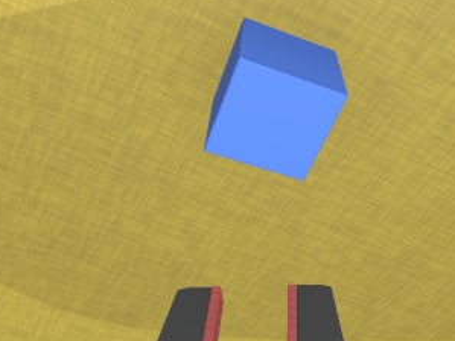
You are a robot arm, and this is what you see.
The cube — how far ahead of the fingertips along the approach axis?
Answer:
roughly 7.3cm
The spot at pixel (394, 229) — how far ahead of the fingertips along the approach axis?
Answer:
roughly 11.2cm
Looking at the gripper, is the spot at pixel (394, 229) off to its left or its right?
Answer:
right
